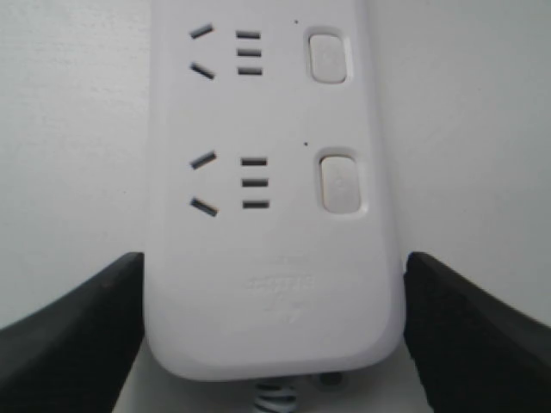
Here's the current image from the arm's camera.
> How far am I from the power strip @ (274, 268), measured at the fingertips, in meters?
0.012
